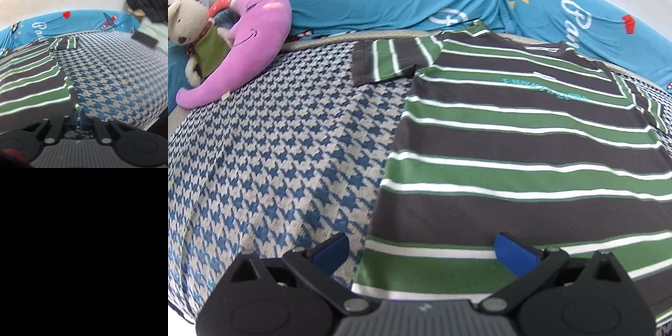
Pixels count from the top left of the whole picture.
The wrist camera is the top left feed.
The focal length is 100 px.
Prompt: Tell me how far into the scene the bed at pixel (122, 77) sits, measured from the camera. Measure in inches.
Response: The bed at pixel (122, 77) sits about 9.3 in away.

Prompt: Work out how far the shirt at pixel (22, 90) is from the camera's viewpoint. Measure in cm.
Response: About 21.0 cm from the camera.

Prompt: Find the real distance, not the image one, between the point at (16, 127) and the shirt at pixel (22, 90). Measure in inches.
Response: Around 4.0 in, point to point.

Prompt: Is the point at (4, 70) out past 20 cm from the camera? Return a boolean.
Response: true

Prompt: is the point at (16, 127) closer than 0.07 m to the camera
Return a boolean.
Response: false

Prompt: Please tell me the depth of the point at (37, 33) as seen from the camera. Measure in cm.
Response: Close to 46.4 cm.

